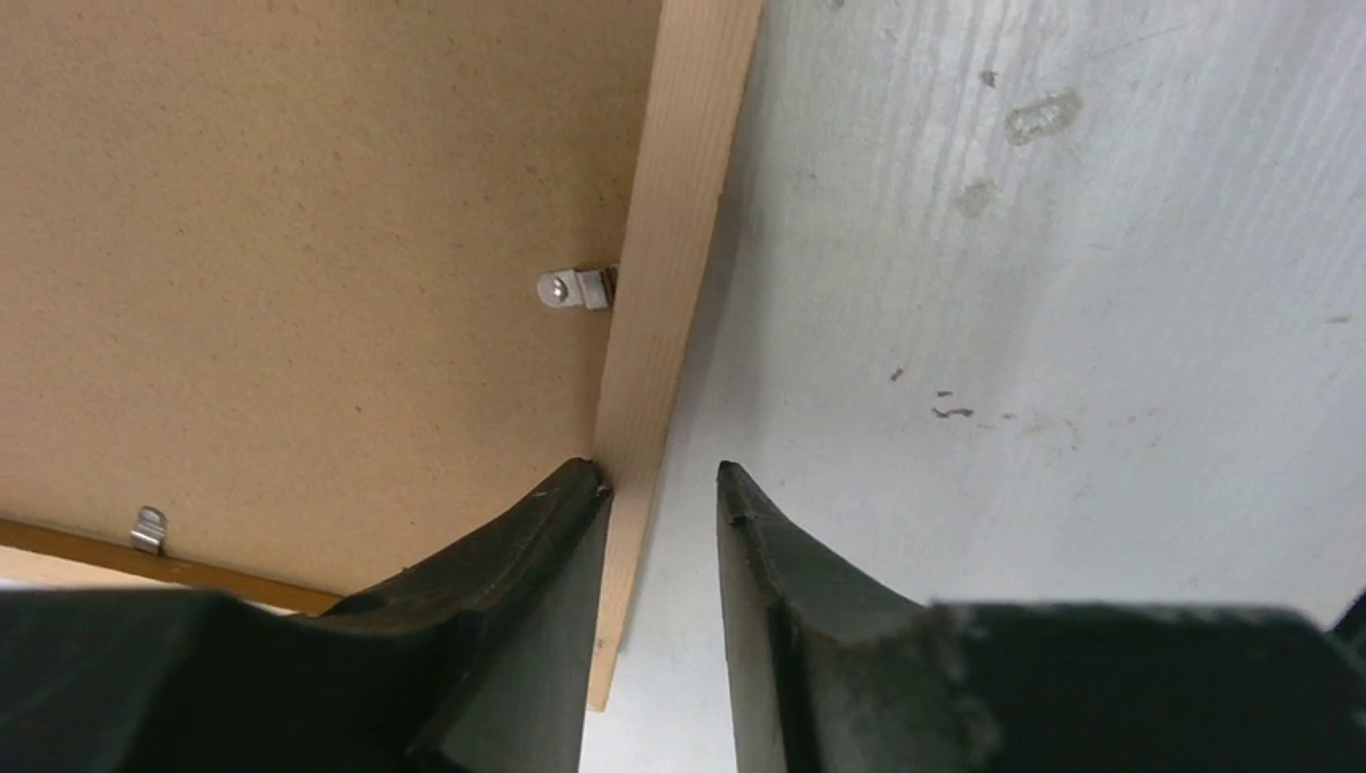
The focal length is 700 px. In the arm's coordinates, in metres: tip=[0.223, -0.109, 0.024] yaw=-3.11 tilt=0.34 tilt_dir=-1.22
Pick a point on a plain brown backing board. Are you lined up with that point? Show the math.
Plain brown backing board: at (310, 173)
Where the gripper would land: (655, 474)
Offset right in the image ≈ -0.071 m
Offset up in the image ≈ 0.057 m
Image right, in the arm's axes = (cos(yaw), sin(yaw)) = (cos(-3.11), sin(-3.11)) = (-1.000, -0.032)
Image up, in the arm's axes = (-sin(yaw), cos(yaw)) = (0.032, -1.000)
Move = offset right × image right + offset up × image up = -0.071 × (-1.000, -0.032) + 0.057 × (0.032, -1.000) = (0.073, -0.055) m
Goal = tip + move = (0.223, -0.109) + (0.073, -0.055) = (0.296, -0.164) m
Length of the move = √(0.073² + (-0.055)²) = 0.091 m
Lined up (within 0.02 m)? 0.091 ≥ 0.02, so no
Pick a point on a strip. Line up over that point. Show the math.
Strip: at (685, 165)
Where the gripper would land: (655, 474)
Offset right in the image ≈ 0.006 m
Offset up in the image ≈ 0.064 m
Image right, in the arm's axes = (cos(yaw), sin(yaw)) = (cos(-3.11), sin(-3.11)) = (-1.000, -0.032)
Image up, in the arm's axes = (-sin(yaw), cos(yaw)) = (0.032, -1.000)
Move = offset right × image right + offset up × image up = 0.006 × (-1.000, -0.032) + 0.064 × (0.032, -1.000) = (-0.004, -0.064) m
Goal = tip + move = (0.223, -0.109) + (-0.004, -0.064) = (0.219, -0.173) m
Length of the move = √((-0.004)² + (-0.064)²) = 0.064 m
Lined up to begin with (within 0.02 m)? 0.064 ≥ 0.02, so no
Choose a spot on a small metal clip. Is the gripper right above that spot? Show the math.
Small metal clip: at (149, 532)
Where the gripper would land: (655, 474)
Offset right in the image ≈ -0.149 m
Offset up in the image ≈ -0.044 m
Image right, in the arm's axes = (cos(yaw), sin(yaw)) = (cos(-3.11), sin(-3.11)) = (-1.000, -0.032)
Image up, in the arm's axes = (-sin(yaw), cos(yaw)) = (0.032, -1.000)
Move = offset right × image right + offset up × image up = -0.149 × (-1.000, -0.032) + (-0.044) × (0.032, -1.000) = (0.148, 0.049) m
Goal = tip + move = (0.223, -0.109) + (0.148, 0.049) = (0.371, -0.060) m
Length of the move = √(0.148² + 0.049²) = 0.156 m
Lined up (within 0.02 m)? 0.156 ≥ 0.02, so no
